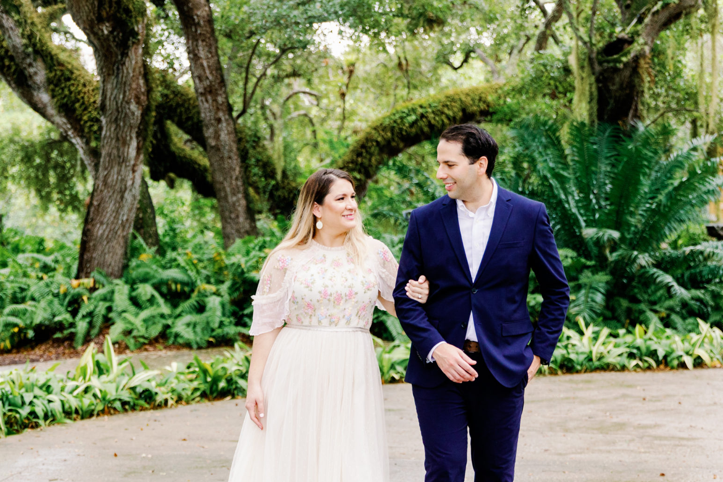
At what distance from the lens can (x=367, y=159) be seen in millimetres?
16746

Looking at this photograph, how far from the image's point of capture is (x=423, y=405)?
13.0ft

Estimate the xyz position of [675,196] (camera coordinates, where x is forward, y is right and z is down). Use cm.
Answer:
(1285, 379, -53)

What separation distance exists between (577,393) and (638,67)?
21.3 feet

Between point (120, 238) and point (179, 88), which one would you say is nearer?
point (120, 238)

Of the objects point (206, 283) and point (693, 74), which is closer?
point (206, 283)

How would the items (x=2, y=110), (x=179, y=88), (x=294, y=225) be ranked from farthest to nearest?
(x=2, y=110)
(x=179, y=88)
(x=294, y=225)

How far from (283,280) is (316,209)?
0.31 m

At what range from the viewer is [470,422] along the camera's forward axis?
4.01 m

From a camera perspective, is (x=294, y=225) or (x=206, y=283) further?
(x=206, y=283)

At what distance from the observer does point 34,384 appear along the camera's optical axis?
324 inches

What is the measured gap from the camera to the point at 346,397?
13.4 feet

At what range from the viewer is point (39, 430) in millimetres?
7611

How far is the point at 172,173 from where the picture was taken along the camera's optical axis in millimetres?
18721

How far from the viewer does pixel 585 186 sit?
43.5ft

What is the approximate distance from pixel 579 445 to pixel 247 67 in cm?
1119

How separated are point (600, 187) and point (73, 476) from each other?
8.86m

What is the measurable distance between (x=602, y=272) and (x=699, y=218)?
5.26 feet

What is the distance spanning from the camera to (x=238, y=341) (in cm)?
1088

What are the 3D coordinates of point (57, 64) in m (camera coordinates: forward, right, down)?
(14.62, -4.31, -2.51)

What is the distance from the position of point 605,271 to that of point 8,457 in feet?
27.3

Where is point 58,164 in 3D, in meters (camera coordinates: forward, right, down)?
(20.46, -6.04, -1.53)

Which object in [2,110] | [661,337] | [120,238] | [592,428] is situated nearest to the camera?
[592,428]
